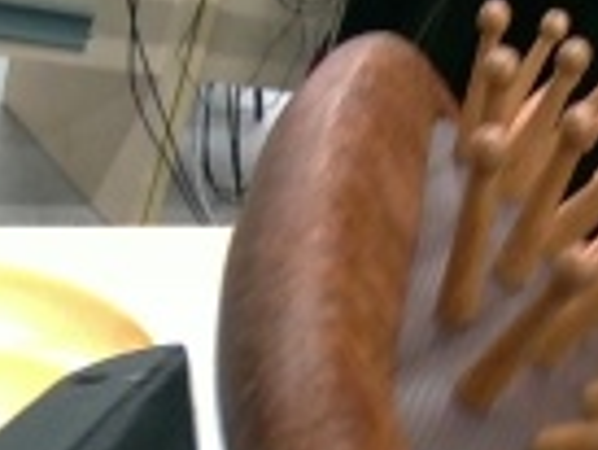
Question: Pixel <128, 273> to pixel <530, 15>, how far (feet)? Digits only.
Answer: 3.7

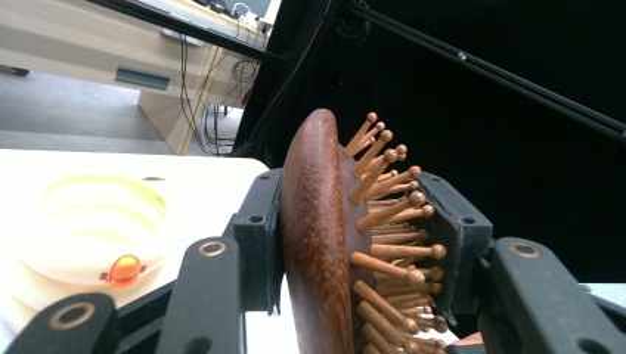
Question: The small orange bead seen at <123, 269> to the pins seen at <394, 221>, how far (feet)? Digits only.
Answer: 0.6

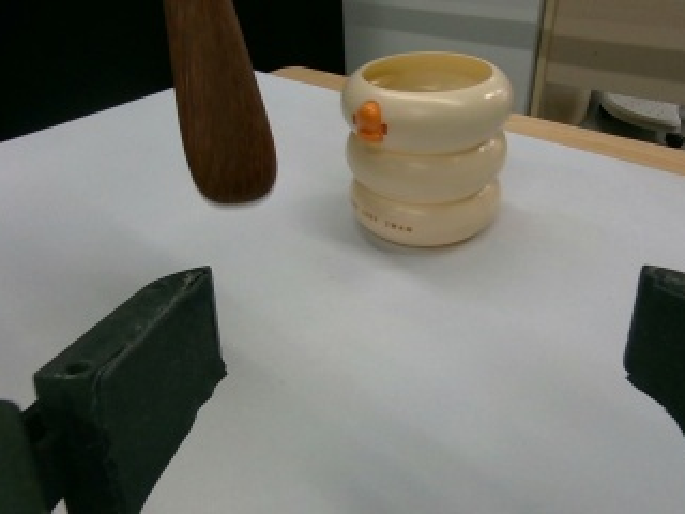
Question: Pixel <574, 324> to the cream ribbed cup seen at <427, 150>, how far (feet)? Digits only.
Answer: 0.4

